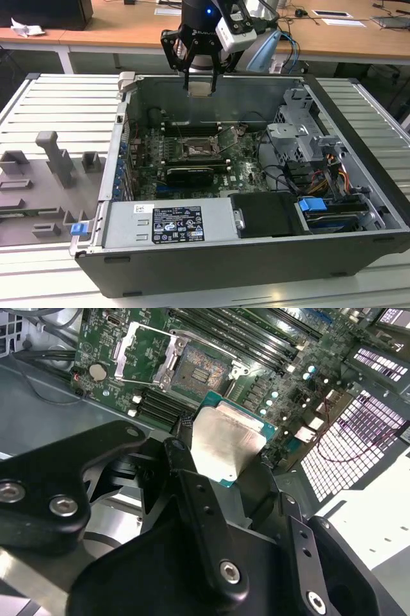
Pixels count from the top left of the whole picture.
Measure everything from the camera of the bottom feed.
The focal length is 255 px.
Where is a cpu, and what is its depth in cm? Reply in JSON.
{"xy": [227, 445], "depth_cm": 14.6}
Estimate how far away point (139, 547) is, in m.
0.066
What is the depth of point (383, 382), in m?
0.230
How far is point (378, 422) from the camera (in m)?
0.241
